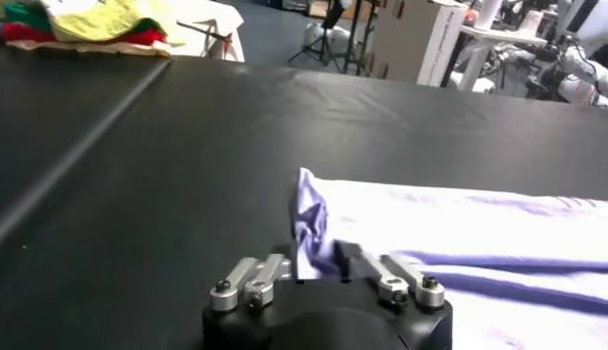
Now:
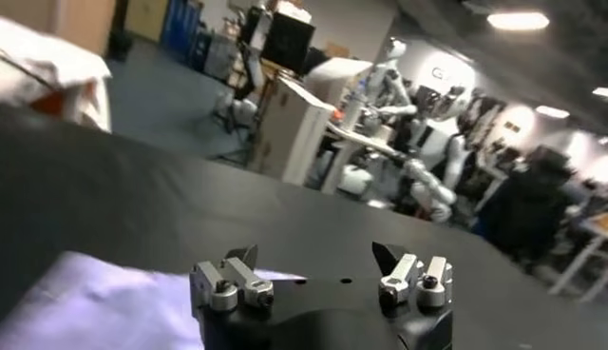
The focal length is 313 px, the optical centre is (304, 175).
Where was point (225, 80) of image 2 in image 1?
[306, 11]
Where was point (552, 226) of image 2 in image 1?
out of view
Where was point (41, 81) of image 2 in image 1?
[214, 35]
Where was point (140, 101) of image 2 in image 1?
hidden
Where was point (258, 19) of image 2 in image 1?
out of view
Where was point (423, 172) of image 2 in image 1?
[584, 62]
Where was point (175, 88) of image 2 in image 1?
[263, 31]
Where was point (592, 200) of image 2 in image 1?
out of view
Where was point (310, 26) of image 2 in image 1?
out of view
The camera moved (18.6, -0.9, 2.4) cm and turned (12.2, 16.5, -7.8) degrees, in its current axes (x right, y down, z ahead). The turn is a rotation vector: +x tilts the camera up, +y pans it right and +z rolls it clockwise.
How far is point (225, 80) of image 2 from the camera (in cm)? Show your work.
Match in image 1: (306, 11)
Lens distortion: small
With the camera's turn undone = (306, 11) rotated by (-12.2, -16.5, 7.8) degrees = (234, 81)
Shift in x = 234 - 225 = 9 px, too small to triangulate
Depth by eye ≈ 584.9 cm
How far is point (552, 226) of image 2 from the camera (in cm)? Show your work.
Match in image 1: out of view, so can't triangulate
Depth by eye ≈ 249.3 cm
